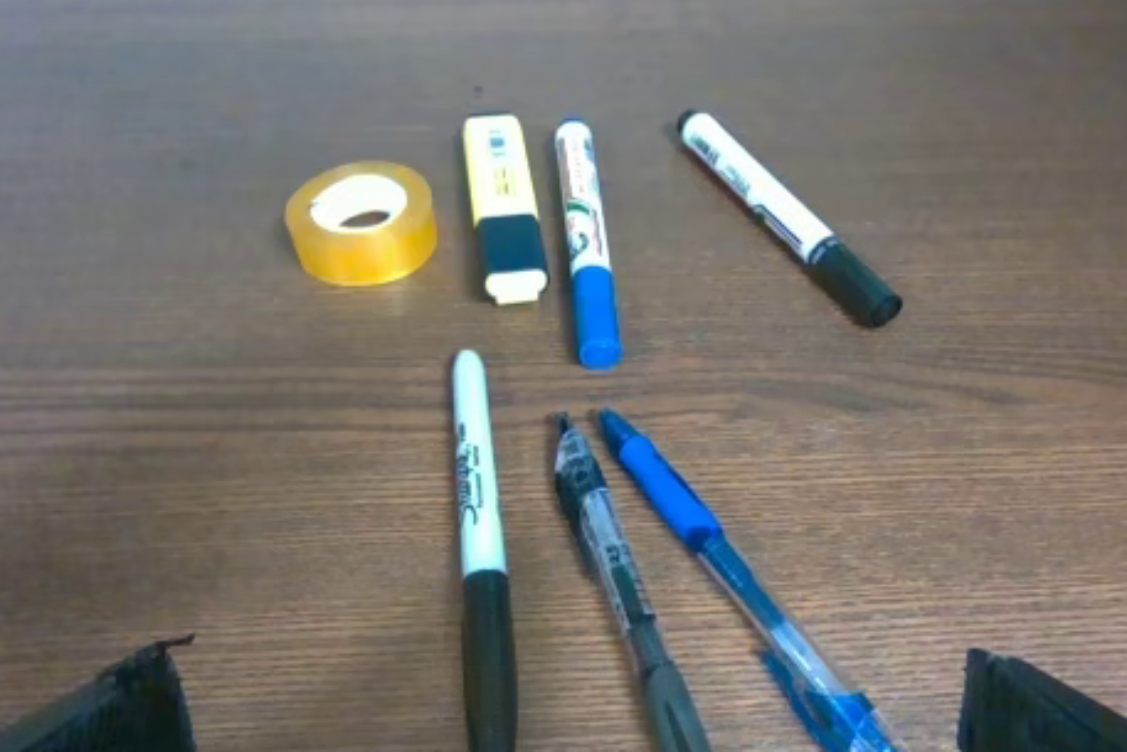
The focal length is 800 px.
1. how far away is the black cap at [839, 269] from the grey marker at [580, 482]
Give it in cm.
approximately 13.4 cm
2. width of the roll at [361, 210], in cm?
approximately 5.3 cm
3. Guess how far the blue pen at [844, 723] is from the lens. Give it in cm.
approximately 19.6 cm
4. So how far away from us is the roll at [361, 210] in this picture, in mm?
approximately 308 mm
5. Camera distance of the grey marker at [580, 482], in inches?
approximately 9.4 in
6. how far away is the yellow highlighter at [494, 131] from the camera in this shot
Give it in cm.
approximately 34.5 cm
